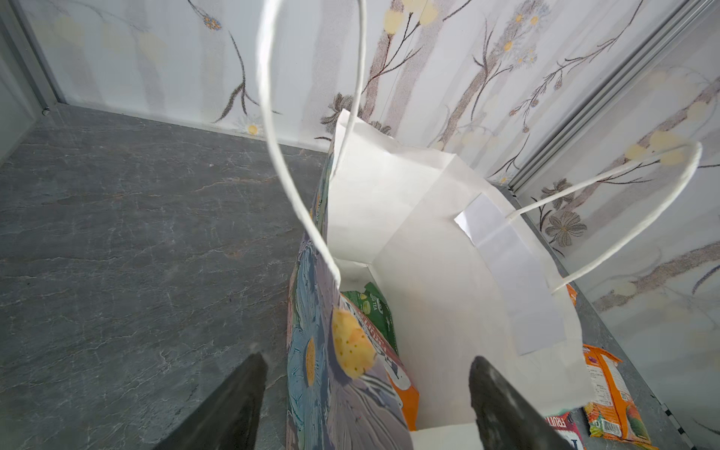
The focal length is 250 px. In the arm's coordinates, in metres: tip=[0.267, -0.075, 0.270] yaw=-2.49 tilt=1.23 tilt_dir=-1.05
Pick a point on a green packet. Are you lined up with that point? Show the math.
Green packet: at (374, 309)
Spot straight below the gripper: (276, 435)
Offset right in the image ≈ 0.098 m
Offset up in the image ≈ 0.128 m
Image right, in the arm's axes = (cos(yaw), sin(yaw)) = (cos(-2.49), sin(-2.49)) = (-0.795, -0.606)
Image up, in the arm's axes = (-sin(yaw), cos(yaw)) = (0.606, -0.795)
Move = offset right × image right + offset up × image up = 0.098 × (-0.795, -0.606) + 0.128 × (0.606, -0.795) = (0.000, -0.161) m
New position = tip + move = (0.267, -0.075) + (0.000, -0.161) = (0.267, -0.236) m
Distance to move = √(0.000² + (-0.161)²) = 0.161 m
Lined up (within 0.02 m)? 0.161 ≥ 0.02, so no
